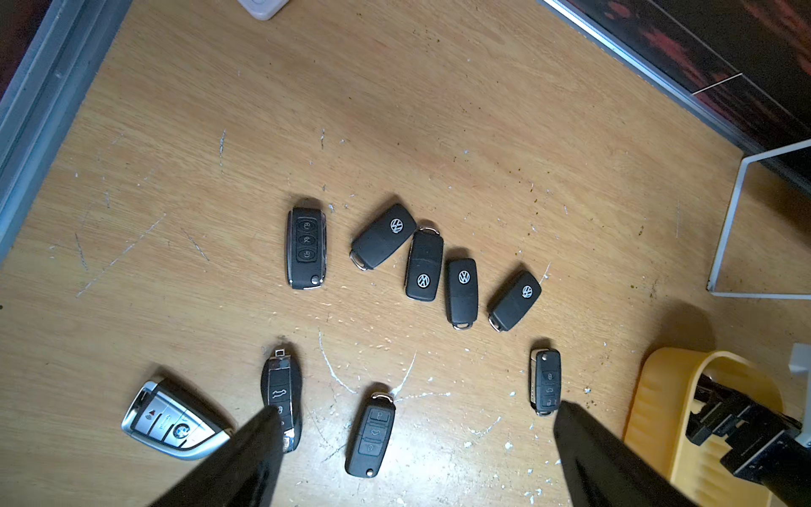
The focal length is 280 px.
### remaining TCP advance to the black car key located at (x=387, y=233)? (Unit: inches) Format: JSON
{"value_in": 7.4}

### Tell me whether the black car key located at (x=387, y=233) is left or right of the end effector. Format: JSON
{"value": "left"}

